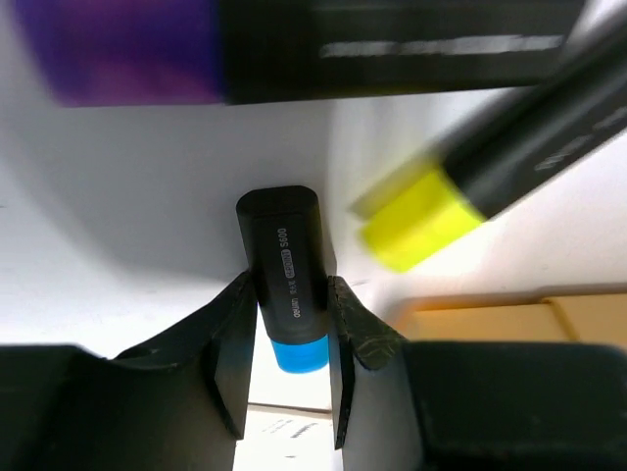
Hauling the blue cap near 308,357 over to the yellow cap near 429,215, which side of the blue cap near 308,357 is the trailing side, left or right? Answer: left
If the robot grabbed the blue cap near 308,357 when it meant to grab the yellow cap near 429,215, did it err to the right or left? Answer: left
